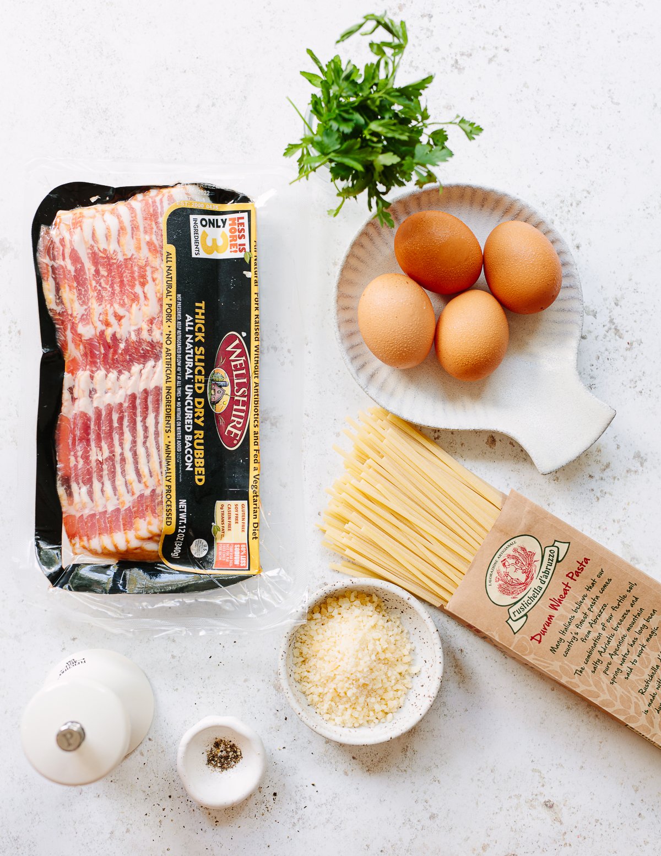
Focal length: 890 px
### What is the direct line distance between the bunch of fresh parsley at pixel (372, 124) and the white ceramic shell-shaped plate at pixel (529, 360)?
About 7.0 in.

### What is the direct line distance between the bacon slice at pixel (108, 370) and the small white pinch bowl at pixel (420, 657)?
About 10.2 in.

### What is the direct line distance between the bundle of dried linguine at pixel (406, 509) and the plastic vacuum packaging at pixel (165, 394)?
About 6.3 in.

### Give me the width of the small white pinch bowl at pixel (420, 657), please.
It's about 3.9 in across.

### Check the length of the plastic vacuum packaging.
around 11.1 in

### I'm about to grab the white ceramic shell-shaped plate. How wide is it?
Somewhere near 5.6 in.

